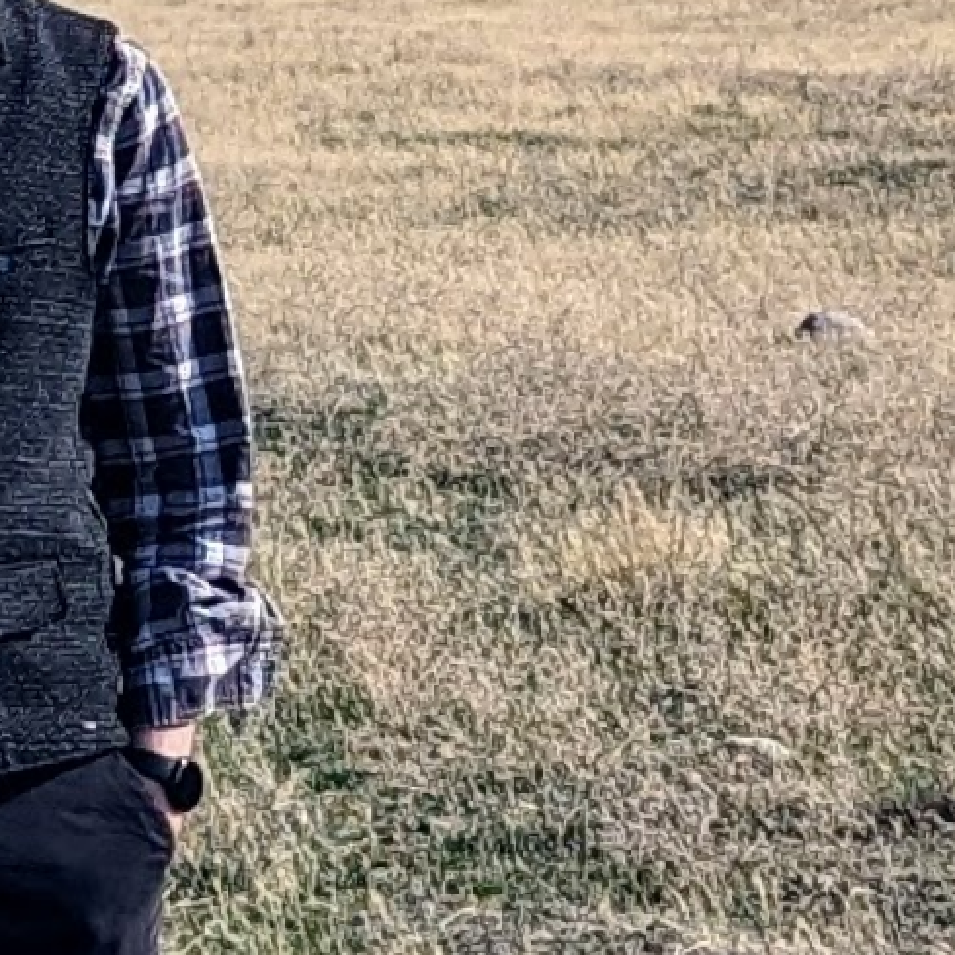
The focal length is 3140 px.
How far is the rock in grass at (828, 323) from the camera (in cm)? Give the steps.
Edges: (795, 327), (868, 328)
Physical size ~ 30.0 cm
Size in the image = sqrt((868 - 795)**2 + (328 - 327)**2) = 73 px
Depth = focal length * physical size / size in the image = 3140 * 30.0 / 73 = 1290.4 cm
